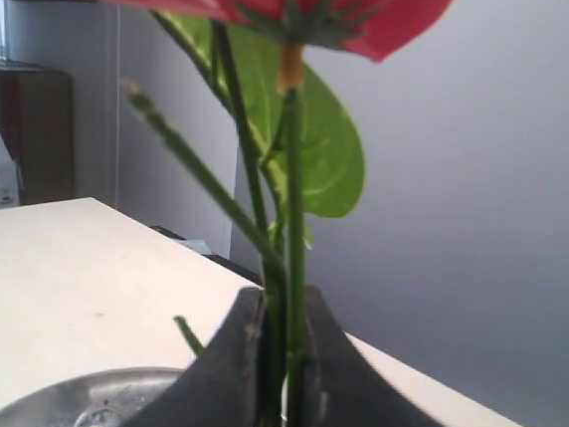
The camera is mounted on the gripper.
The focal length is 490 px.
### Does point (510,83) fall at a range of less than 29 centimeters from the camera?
No

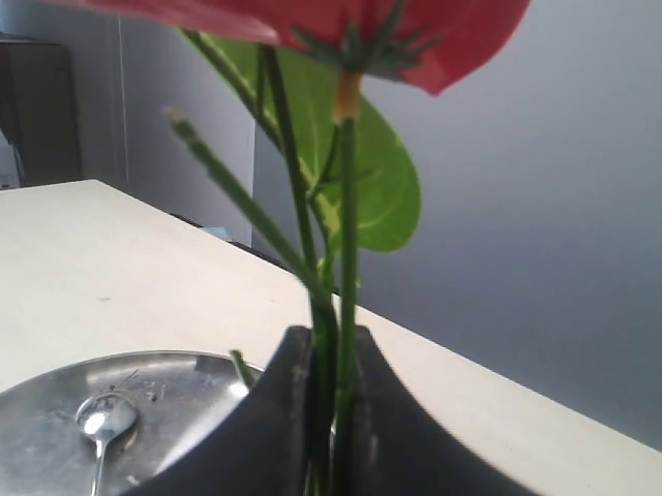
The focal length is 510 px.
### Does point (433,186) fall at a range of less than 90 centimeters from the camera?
Yes

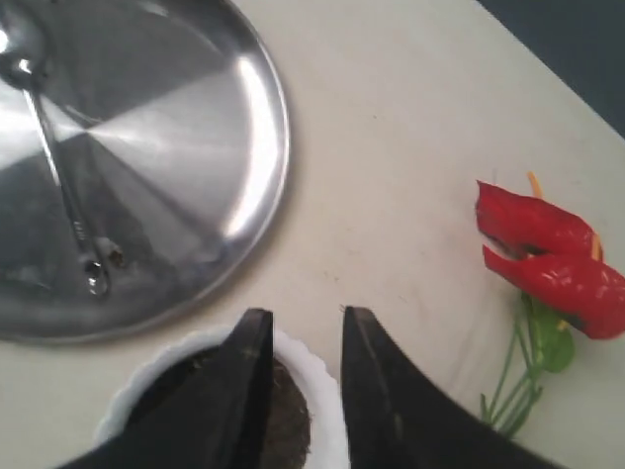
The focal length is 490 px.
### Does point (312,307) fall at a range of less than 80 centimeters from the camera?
Yes

